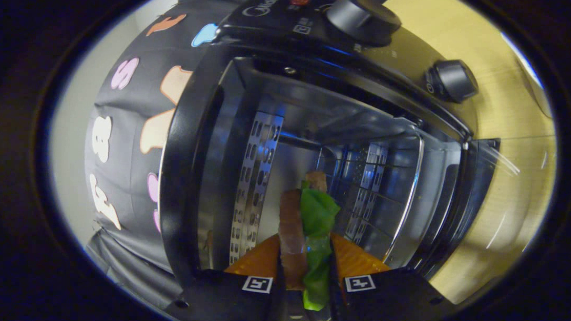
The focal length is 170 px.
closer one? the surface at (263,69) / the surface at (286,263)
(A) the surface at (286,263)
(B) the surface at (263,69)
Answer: B
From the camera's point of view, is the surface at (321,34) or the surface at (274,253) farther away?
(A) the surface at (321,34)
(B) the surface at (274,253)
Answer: B
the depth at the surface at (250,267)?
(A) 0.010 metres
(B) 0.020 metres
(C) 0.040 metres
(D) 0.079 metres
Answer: D
